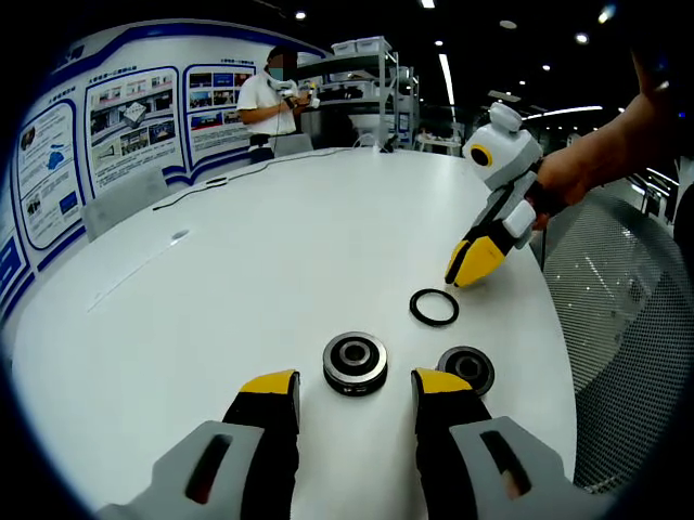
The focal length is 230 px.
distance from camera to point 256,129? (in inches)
Depth: 49.7 inches.
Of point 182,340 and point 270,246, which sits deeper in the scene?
Point 270,246 is further away.
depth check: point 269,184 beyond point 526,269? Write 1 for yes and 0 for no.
1
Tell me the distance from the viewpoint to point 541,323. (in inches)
Roughly 6.6 inches from the viewpoint.
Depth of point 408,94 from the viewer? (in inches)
The camera is 107.5 inches from point 408,94.
